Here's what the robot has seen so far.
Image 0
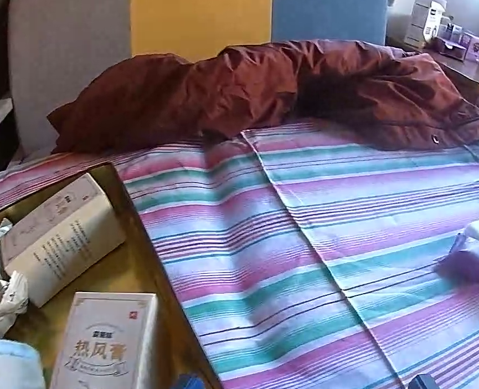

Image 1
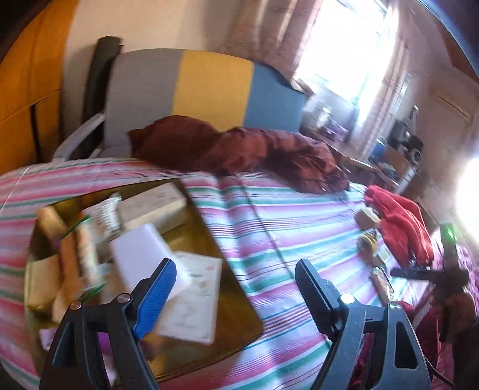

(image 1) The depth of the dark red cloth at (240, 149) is 39.5cm.
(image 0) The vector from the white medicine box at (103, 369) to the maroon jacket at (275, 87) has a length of 36.6cm.
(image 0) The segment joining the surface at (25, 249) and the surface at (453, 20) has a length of 167.4cm.
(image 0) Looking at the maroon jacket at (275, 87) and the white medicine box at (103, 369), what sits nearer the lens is the white medicine box.
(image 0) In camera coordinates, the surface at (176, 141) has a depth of 41.6cm.
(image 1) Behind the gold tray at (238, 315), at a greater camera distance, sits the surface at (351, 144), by 118.8cm.
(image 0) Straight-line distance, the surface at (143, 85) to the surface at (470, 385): 43.5cm.
